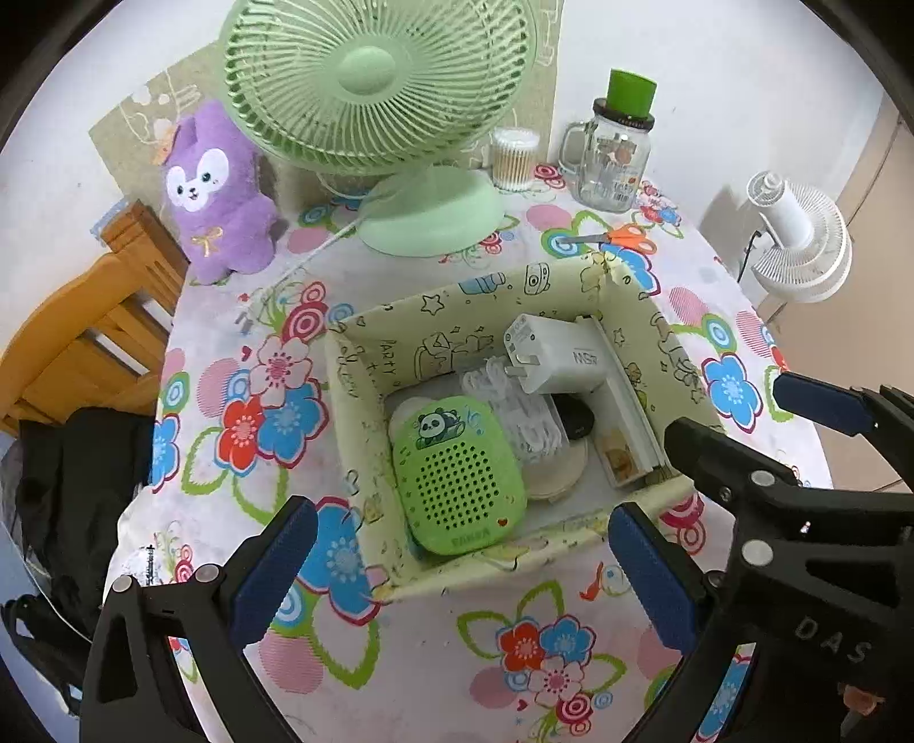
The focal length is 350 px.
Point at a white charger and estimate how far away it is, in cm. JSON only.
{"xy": [553, 354], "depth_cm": 19.7}
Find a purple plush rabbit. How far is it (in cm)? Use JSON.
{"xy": [223, 215], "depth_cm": 27.6}
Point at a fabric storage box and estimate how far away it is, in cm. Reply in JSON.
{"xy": [401, 344], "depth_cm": 21.3}
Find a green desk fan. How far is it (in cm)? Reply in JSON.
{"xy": [423, 99], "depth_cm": 16.0}
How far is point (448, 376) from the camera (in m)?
0.271
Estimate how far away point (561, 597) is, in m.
0.211
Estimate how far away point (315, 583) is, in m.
0.219
